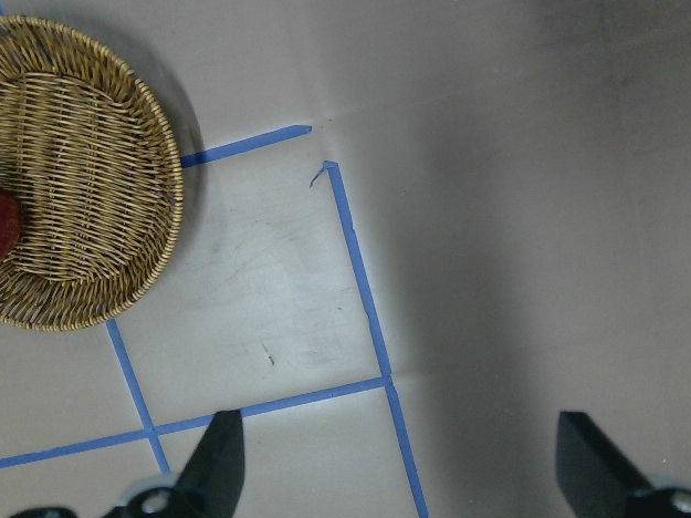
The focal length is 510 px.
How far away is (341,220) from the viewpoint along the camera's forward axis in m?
0.440

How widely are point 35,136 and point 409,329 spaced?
361mm

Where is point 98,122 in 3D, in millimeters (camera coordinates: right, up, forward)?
(-206, 114, 428)

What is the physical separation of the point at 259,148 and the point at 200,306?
0.151 m

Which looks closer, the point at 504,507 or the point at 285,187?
the point at 285,187

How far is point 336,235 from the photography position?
1.454 feet

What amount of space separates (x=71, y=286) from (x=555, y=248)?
0.427 metres

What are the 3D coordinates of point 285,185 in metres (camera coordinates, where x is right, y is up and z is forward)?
(-0.051, 0.063, 0.436)

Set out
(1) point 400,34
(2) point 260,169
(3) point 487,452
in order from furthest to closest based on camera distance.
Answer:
(3) point 487,452 → (2) point 260,169 → (1) point 400,34

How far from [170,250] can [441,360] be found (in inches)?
9.96

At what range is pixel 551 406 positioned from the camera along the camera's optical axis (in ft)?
1.529

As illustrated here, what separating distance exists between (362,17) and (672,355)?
39.5cm

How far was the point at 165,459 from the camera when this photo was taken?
50.0 centimetres

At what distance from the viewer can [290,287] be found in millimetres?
455

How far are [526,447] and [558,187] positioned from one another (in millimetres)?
241

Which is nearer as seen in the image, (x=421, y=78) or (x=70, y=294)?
(x=421, y=78)

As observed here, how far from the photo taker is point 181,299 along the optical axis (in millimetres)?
463

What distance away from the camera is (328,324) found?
46.1 cm

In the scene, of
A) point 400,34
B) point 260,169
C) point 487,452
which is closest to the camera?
point 400,34

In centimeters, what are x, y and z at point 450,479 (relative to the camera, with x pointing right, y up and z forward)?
(10.0, -21.0, 48.8)

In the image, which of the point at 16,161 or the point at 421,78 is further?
the point at 16,161

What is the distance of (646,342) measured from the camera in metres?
0.449

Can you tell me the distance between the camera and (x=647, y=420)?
46.4 cm
